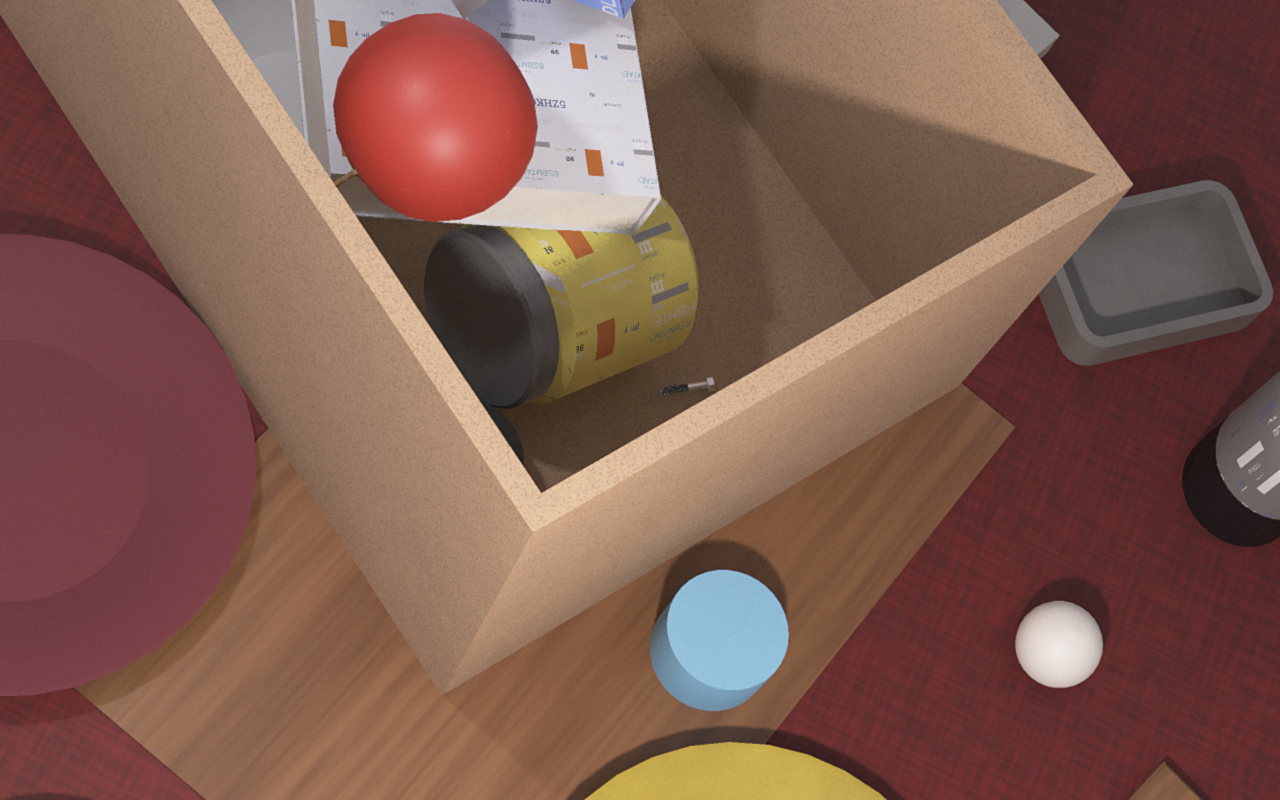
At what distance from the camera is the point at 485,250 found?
1155 mm

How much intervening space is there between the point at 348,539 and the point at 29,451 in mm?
145

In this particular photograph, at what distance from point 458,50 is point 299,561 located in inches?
10.49

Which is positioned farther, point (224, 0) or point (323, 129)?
point (224, 0)

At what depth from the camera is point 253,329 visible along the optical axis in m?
1.157

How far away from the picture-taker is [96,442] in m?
1.186

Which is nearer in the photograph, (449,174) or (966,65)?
(449,174)

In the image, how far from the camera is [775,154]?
1315mm

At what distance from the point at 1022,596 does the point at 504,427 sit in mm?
267

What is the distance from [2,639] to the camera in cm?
113.7

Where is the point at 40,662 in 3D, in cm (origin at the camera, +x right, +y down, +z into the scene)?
(-25.3, 11.1, 113.3)

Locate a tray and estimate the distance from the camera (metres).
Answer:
[1158, 276], 1.343 metres

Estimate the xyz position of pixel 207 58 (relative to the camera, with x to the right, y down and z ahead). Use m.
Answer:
(-0.167, -0.132, 1.036)

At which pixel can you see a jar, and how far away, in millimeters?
[558,304], 1155 millimeters

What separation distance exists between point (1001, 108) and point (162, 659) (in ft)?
1.411

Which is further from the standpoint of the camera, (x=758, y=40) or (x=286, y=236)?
(x=758, y=40)

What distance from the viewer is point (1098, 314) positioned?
1.327 meters

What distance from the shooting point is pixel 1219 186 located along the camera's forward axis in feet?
4.418

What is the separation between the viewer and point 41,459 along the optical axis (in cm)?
117.7
